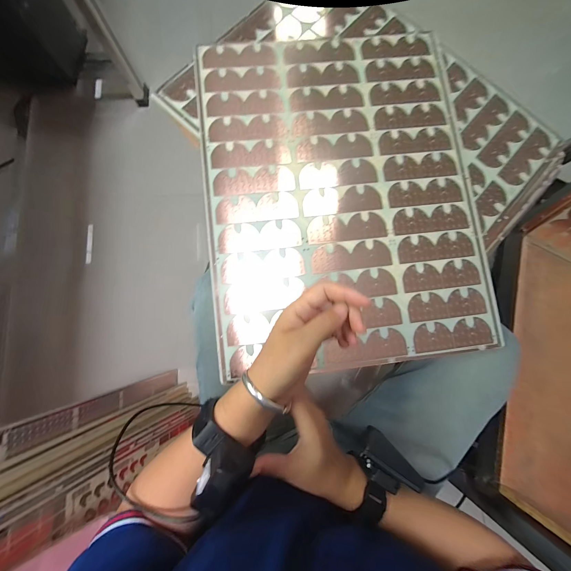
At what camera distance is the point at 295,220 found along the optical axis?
361 mm

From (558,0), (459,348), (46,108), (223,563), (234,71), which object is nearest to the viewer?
(223,563)

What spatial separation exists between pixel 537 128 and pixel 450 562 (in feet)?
1.969

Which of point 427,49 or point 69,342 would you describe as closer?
point 427,49

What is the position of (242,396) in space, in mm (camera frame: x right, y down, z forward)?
(-40, 102, 231)

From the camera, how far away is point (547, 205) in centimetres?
57.9

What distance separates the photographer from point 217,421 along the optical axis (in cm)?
23.7

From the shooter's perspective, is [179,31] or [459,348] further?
[179,31]

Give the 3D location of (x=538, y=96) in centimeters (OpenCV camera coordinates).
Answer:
(131.4, -98.1, 129.8)

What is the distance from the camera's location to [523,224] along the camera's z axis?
609mm

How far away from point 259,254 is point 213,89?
26.8cm

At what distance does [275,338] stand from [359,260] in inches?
7.84

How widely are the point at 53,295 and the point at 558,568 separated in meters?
1.203

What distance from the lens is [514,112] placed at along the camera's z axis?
40.2 centimetres

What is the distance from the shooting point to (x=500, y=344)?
14.06 inches

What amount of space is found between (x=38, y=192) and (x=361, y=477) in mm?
1142

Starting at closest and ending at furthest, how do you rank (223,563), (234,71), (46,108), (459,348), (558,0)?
(223,563)
(459,348)
(234,71)
(46,108)
(558,0)

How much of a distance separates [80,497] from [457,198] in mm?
743

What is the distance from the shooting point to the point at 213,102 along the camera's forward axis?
381 millimetres

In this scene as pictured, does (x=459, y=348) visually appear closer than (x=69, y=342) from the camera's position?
Yes

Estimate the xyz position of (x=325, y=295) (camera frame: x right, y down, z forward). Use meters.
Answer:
(0.037, 0.009, 0.231)

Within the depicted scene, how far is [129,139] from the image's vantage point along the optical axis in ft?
3.015

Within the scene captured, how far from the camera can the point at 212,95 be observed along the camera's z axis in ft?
1.254
